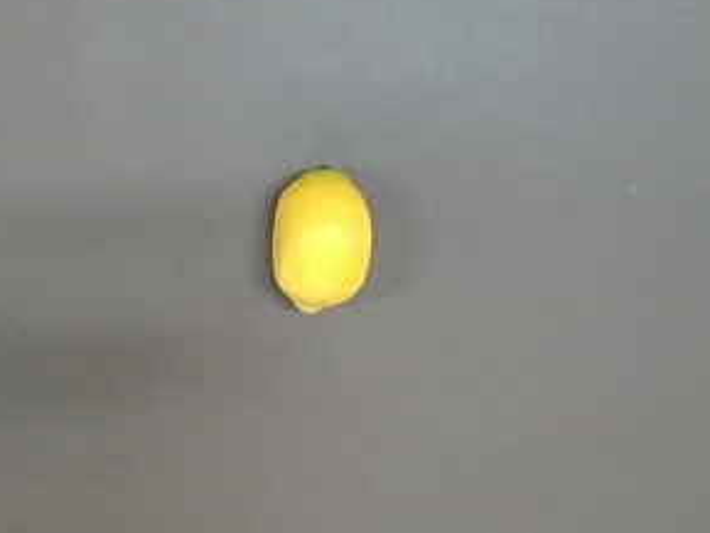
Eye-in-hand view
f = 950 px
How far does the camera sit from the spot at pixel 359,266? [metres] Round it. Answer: about 0.58 metres
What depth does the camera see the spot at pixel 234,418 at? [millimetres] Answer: about 644 millimetres
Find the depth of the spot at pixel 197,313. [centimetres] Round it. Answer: about 63 centimetres
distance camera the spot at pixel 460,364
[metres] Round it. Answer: about 0.65 metres
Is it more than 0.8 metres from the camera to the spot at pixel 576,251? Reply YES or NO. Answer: NO
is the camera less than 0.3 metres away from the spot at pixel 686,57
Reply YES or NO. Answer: NO
